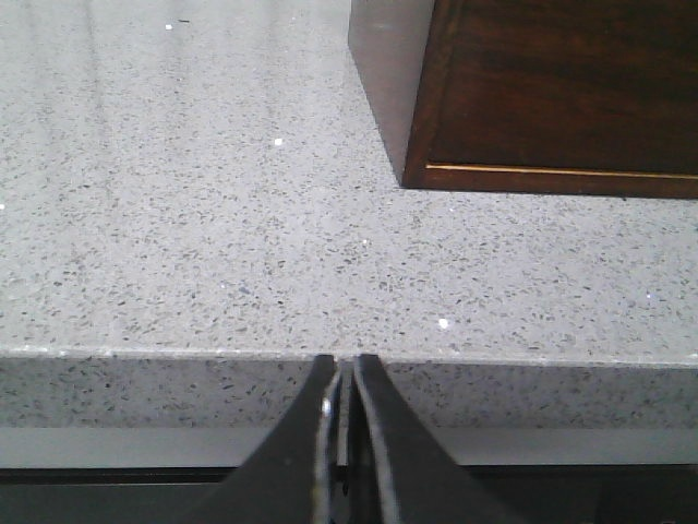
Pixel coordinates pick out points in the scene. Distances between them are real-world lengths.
The segment joining pixel (161, 360) and pixel (257, 212) has a length of 0.088m.
Relative to the camera, pixel (257, 212) sits at a depth of 0.242m.
The z-distance from the camera to pixel (413, 386) is 0.190m.
Of pixel (264, 107) and pixel (400, 461), the more remote from the camera is pixel (264, 107).
